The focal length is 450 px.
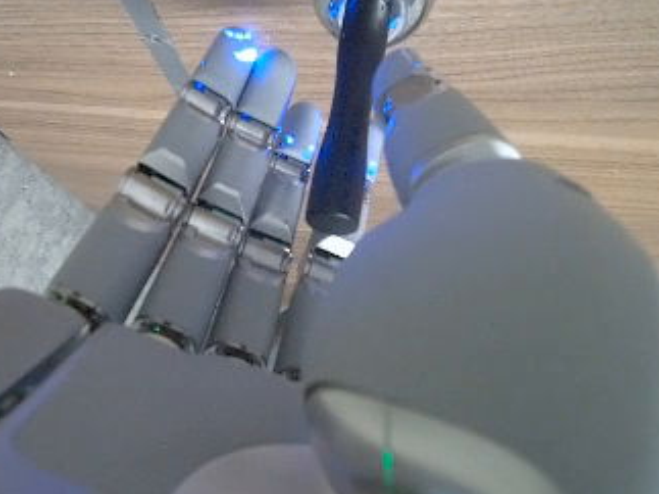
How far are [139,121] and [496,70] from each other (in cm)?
24.8

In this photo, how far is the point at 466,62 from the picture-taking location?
9.43 inches

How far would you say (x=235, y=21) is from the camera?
0.772 ft

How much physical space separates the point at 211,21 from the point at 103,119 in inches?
6.13

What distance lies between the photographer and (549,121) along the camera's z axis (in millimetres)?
271

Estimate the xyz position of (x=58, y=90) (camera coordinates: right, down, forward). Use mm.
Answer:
(-202, -107, 314)

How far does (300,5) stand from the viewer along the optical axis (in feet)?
0.728

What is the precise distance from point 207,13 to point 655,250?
1.199 feet

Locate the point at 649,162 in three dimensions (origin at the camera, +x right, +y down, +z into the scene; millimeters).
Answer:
(183, -45, 290)

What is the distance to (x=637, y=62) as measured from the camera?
0.227 metres

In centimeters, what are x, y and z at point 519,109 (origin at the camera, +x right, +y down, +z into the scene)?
(10.2, -7.0, 26.5)

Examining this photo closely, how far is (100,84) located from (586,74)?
29.1 cm

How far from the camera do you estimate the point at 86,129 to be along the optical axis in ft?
1.174

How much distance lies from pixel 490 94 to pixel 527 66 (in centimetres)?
2.4

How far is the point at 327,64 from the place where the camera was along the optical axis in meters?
0.253

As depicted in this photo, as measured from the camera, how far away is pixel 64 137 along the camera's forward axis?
37.3 cm

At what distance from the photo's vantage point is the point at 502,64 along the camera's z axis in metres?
0.238
